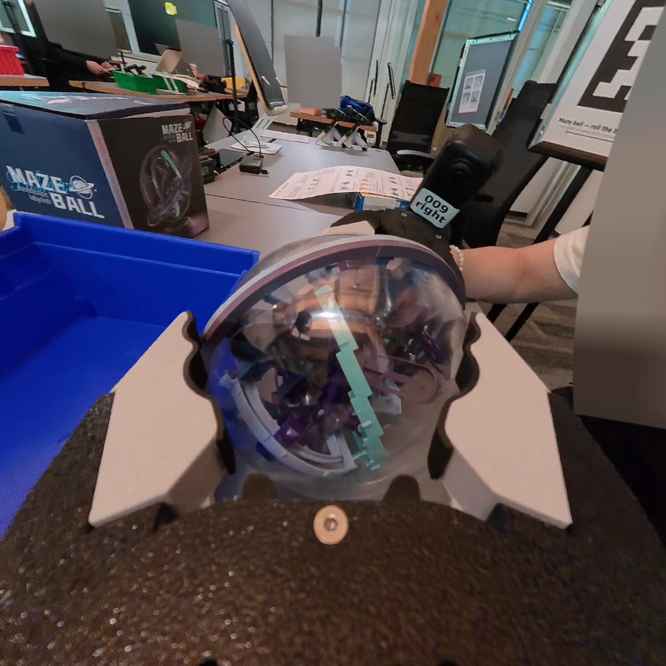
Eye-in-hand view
please estimate depth for the spot at pixel [515, 384]
I need it in cm. Answer in a sentence. Answer: The distance from the camera to the spot at pixel [515, 384] is 8.6 centimetres.
please estimate depth for the spot at pixel [341, 287]
I need it in cm. Answer in a sentence. Answer: The distance from the camera to the spot at pixel [341, 287] is 12.3 centimetres.
please estimate depth for the spot at pixel [34, 149]
I need it in cm. Answer in a sentence. Answer: The distance from the camera to the spot at pixel [34, 149] is 30.3 centimetres.
please estimate depth for the spot at pixel [43, 169]
I need it in cm. Answer in a sentence. Answer: The distance from the camera to the spot at pixel [43, 169] is 31.7 centimetres.
